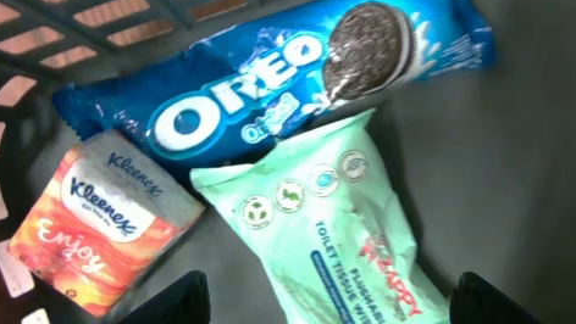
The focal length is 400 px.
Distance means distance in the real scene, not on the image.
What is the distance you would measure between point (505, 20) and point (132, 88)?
0.185 m

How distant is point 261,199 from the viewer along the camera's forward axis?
17.3 centimetres

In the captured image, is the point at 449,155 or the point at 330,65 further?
the point at 449,155

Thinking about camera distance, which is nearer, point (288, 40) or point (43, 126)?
point (288, 40)

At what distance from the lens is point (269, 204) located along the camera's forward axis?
17.3cm

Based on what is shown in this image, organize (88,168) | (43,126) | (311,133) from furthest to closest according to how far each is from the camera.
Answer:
(43,126) → (311,133) → (88,168)

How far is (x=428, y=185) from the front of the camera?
20.0 cm

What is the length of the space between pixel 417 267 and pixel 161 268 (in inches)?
5.15

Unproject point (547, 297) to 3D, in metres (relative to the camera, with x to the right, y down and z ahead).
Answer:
(0.138, 0.073, 0.198)

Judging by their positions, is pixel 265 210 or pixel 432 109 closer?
pixel 265 210

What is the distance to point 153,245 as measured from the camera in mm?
166

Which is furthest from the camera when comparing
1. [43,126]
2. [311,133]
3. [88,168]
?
[43,126]

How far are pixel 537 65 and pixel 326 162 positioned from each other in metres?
0.125

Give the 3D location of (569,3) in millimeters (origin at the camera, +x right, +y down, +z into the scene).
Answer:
(146, -83, 188)

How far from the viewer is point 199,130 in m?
0.181

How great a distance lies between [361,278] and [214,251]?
7.9 cm

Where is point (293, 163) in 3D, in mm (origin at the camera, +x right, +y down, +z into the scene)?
(3, 1, 175)

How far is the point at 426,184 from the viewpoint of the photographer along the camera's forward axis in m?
0.200

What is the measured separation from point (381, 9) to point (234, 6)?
0.064 m

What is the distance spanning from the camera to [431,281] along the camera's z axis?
0.643 feet

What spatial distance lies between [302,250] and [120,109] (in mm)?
100

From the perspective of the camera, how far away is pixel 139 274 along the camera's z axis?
17.8cm

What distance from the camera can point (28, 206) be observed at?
0.674ft
